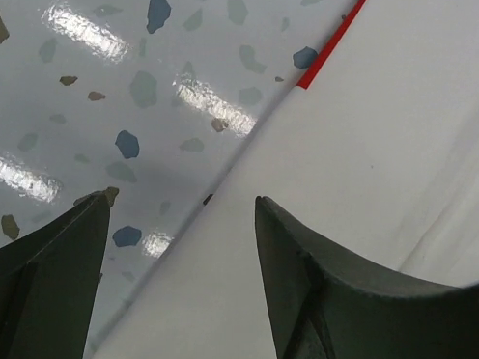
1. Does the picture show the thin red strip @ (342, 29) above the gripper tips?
Yes.
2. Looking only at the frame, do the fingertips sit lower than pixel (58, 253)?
No.
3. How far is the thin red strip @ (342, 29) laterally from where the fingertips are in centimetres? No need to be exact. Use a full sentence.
The left-right offset of the thin red strip @ (342, 29) with respect to the end effector is 9 cm to the right.
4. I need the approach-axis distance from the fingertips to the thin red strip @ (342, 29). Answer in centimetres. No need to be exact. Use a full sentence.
In the pointing direction, the distance still to close between the jaws and the thin red strip @ (342, 29) is 12 cm.
